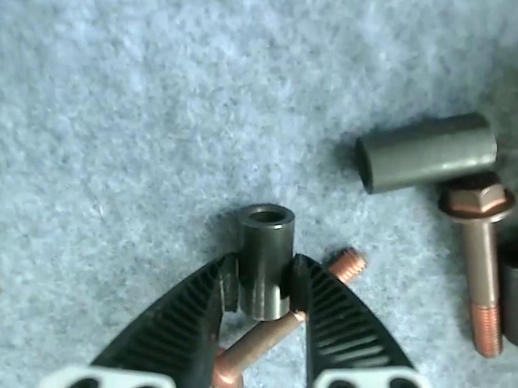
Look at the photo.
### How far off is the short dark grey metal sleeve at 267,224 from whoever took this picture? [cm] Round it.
11

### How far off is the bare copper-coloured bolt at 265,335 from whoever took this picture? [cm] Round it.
13

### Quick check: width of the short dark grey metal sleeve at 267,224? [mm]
16

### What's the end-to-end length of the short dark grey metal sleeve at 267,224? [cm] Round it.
4

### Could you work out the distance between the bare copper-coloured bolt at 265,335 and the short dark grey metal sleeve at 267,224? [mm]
48

